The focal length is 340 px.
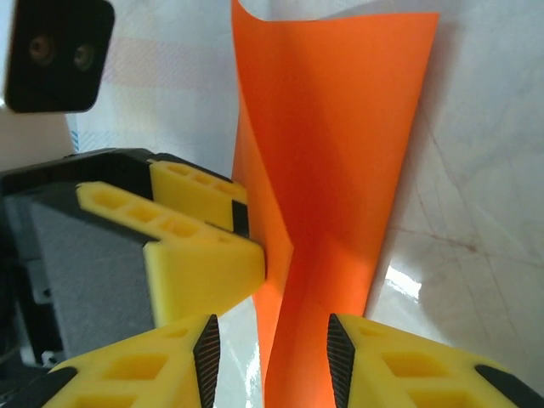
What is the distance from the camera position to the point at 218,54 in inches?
6.60

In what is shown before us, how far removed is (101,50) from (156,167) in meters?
0.049

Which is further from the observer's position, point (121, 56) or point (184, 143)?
point (121, 56)

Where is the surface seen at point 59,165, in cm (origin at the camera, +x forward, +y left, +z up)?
(12.2, 7.7, 1.5)

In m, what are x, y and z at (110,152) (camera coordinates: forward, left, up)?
(0.147, 0.070, 0.023)

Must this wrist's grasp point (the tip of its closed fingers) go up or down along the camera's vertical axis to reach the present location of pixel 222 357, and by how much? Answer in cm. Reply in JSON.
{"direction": "down", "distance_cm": 6.1}

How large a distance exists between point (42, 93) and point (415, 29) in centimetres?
11.7

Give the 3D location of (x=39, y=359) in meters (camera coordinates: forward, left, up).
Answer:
(0.112, 0.077, -0.052)

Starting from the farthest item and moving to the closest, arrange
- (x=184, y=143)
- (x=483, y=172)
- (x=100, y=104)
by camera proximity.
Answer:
(x=100, y=104)
(x=184, y=143)
(x=483, y=172)

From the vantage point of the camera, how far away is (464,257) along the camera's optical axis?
84 mm

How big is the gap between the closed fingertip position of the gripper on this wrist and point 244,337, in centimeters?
9.7

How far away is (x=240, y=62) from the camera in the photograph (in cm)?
12.2

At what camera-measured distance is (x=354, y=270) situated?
0.358 ft

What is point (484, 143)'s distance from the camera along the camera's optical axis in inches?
3.04

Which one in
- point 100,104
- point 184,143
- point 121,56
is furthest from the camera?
point 100,104

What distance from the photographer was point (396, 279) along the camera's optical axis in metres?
0.101

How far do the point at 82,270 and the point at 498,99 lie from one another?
0.114 m

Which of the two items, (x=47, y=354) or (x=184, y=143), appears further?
(x=184, y=143)

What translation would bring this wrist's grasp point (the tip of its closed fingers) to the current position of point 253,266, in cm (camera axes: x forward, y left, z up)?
(1.6, 0.6, 1.5)

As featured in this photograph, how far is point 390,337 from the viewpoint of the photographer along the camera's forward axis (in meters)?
0.073

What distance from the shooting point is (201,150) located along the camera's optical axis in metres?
0.197

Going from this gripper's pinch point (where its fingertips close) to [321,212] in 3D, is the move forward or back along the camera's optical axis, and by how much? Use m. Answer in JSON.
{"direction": "forward", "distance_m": 0.023}

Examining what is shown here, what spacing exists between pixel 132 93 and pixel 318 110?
0.776 feet

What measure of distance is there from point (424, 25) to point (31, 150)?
0.136 metres

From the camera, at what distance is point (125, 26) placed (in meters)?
0.284

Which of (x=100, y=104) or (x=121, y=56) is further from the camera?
(x=100, y=104)

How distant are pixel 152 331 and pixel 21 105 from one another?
0.085 meters
